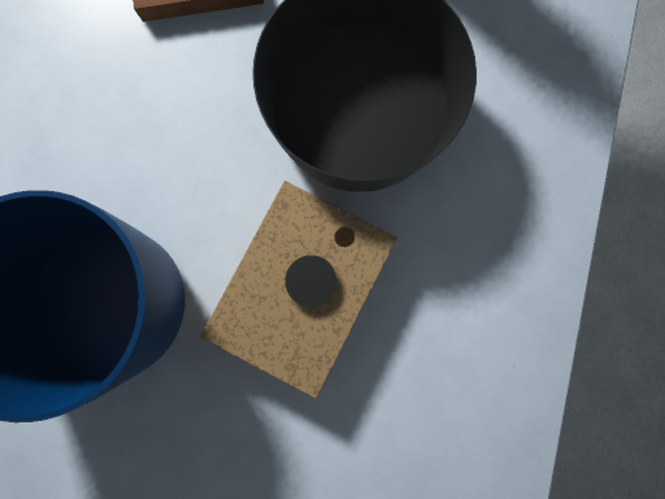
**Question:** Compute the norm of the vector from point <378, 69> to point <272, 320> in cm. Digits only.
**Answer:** 20.6

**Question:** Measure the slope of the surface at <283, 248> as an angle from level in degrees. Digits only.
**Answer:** 0

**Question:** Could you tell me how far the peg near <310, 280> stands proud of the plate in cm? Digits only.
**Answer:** 0.6

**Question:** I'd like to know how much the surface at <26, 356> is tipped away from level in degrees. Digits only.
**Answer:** 85

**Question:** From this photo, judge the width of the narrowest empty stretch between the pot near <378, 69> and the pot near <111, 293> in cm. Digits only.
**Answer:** 10.5

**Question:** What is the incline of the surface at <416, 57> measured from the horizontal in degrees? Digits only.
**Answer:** 0

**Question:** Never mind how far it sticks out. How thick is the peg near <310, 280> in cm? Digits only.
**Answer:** 3.5

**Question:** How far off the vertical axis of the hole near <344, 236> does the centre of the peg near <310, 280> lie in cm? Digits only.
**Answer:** 3.8

